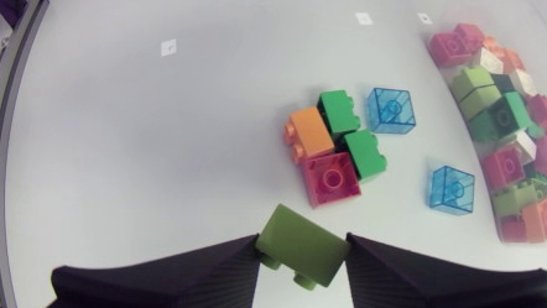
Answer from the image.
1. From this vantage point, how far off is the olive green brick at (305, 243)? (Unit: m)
0.097
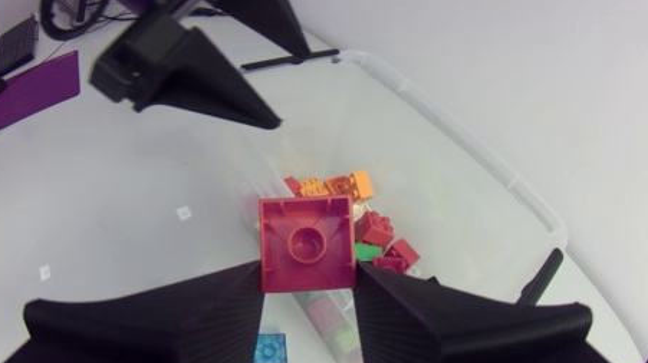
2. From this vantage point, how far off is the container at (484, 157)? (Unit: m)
0.260
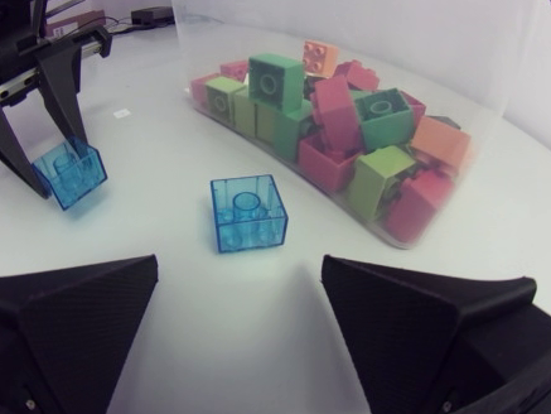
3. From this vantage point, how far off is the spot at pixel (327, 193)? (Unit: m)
0.173
